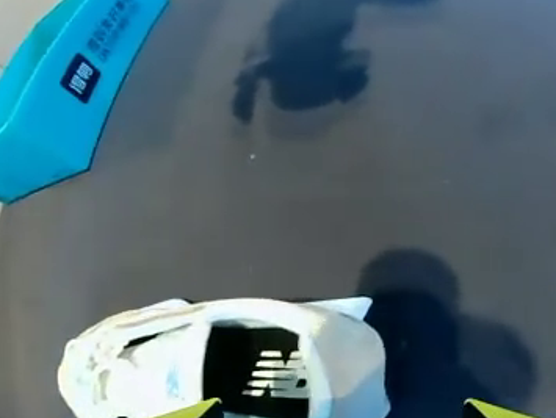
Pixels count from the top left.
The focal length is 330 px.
Q1. How far away does the spot at pixel column 487, row 63 sit from the point where this was shot?
A1. Around 258 mm.

Q2. Is the spot at pixel column 254, row 240 less than 200 mm from the camera? True or false?
A2. False.

Q3. Which object has the greater depth, the spot at pixel column 512, row 265 or the spot at pixel column 497, row 85?
A3. The spot at pixel column 497, row 85.

Q4. Do you think the spot at pixel column 409, row 169 or the spot at pixel column 130, row 176 is closer to the camera?
A4. The spot at pixel column 409, row 169.

